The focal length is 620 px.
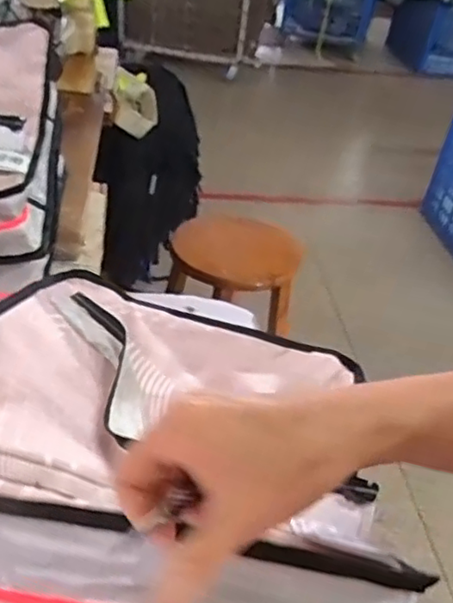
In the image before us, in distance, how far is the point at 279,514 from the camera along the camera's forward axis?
275 mm

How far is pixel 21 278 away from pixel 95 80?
0.855 m

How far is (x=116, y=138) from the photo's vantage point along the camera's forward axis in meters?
1.751

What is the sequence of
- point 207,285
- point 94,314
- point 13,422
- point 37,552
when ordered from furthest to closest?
point 207,285 > point 94,314 > point 13,422 > point 37,552

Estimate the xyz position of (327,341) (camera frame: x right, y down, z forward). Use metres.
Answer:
(0.337, 0.153, 2.172)

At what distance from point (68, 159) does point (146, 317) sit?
1.847 feet

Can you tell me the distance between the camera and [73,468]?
373 mm

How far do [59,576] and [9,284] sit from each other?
0.556 m

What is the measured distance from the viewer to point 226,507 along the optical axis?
0.274m

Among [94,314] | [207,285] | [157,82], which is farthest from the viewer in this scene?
[157,82]

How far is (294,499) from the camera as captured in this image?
10.83 inches

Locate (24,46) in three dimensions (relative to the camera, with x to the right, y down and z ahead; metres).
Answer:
(-0.306, -0.373, 0.965)

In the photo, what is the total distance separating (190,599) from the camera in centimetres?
29.9

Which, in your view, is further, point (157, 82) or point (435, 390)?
point (157, 82)

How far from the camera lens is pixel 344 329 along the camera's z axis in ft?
7.189

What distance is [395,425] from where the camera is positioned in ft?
0.932

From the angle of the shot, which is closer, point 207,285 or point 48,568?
point 48,568

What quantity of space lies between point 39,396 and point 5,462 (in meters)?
0.119

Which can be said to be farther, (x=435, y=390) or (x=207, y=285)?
(x=207, y=285)

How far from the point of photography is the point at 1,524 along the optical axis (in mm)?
294

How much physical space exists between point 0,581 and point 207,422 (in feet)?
0.471

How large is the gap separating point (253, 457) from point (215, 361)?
1.314ft

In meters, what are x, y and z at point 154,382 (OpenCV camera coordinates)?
(-0.074, 0.084, 0.616)
